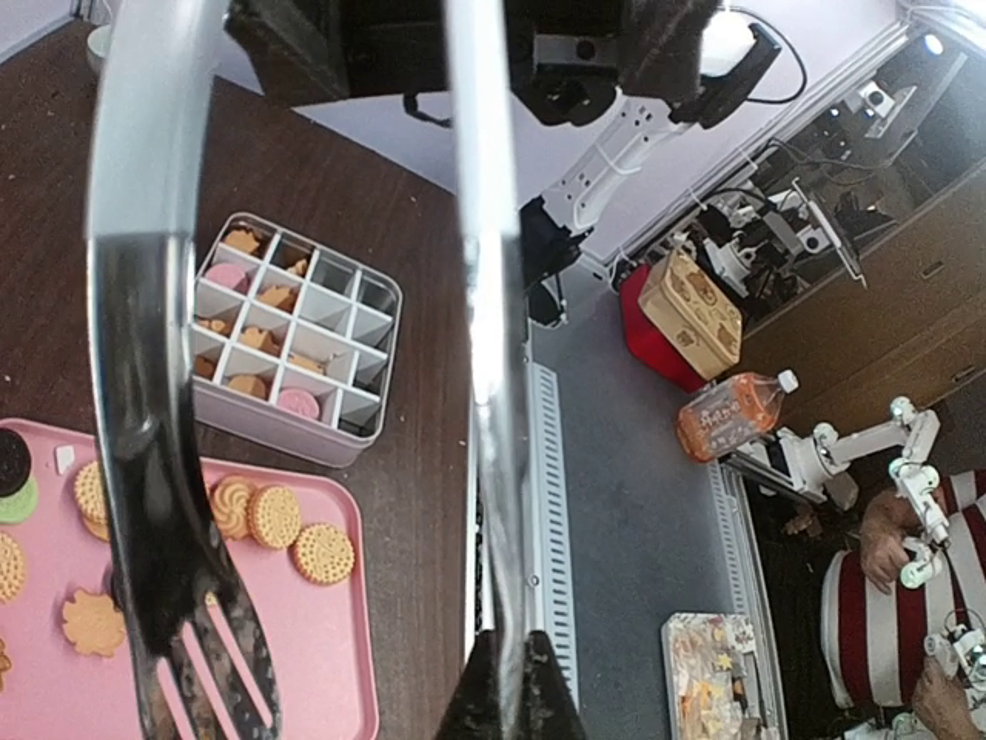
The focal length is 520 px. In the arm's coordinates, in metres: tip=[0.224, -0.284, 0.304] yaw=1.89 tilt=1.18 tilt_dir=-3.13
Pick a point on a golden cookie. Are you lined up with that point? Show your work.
Golden cookie: at (324, 554)
Going straight down, the gripper lands at: (253, 681)
Error right in the picture ~ 0.035 m
Error up in the picture ~ 0.104 m
Picture right, in the arm's axes = (cos(yaw), sin(yaw)) = (cos(1.89), sin(1.89)) = (-0.314, 0.949)
Picture up, in the arm's axes = (-sin(yaw), cos(yaw)) = (-0.949, -0.314)
Move = error right * picture right + error up * picture up = 0.035 * (-0.314, 0.949) + 0.104 * (-0.949, -0.314) = (-0.110, 0.001) m
Goal = tip + move = (0.224, -0.284) + (-0.110, 0.001) = (0.114, -0.283) m
Length of the move = sqrt((-0.110)**2 + 0.001**2) = 0.110 m
Lined up (within 0.02 m)? 0.110 >= 0.02, so no
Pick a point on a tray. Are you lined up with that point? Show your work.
Tray: at (341, 324)
Going straight down, the gripper lands at: (253, 681)
Error right in the picture ~ 0.002 m
Error up in the picture ~ 0.302 m
Picture right, in the arm's axes = (cos(yaw), sin(yaw)) = (cos(1.89), sin(1.89)) = (-0.314, 0.949)
Picture up, in the arm's axes = (-sin(yaw), cos(yaw)) = (-0.949, -0.314)
Move = error right * picture right + error up * picture up = 0.002 * (-0.314, 0.949) + 0.302 * (-0.949, -0.314) = (-0.287, -0.093) m
Goal = tip + move = (0.224, -0.284) + (-0.287, -0.093) = (-0.063, -0.377) m
Length of the move = sqrt((-0.287)**2 + (-0.093)**2) = 0.302 m
Lined up (within 0.02 m)? 0.302 >= 0.02, so no
